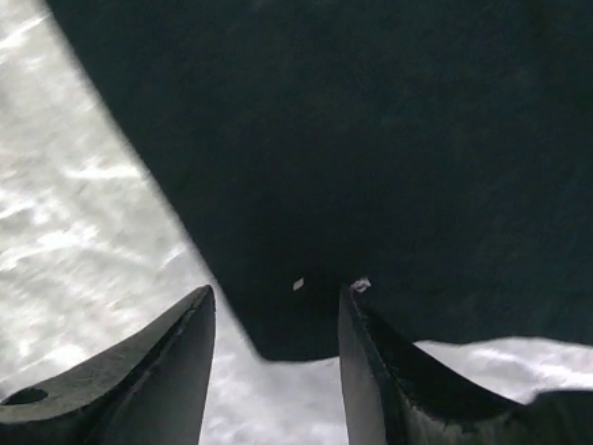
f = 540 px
Relative to the camera, point (177,147) sits at a depth of 13 centimetres.
The camera's distance to point (440,404) comes out to 7 centimetres.
distance from point (312,27) to point (87,396) is roughly 9 centimetres
The range offset of point (470,224) beyond point (87,396) is 7 centimetres.
Between point (269,259) and point (312,27), the nearer to the camera turns out to be point (312,27).
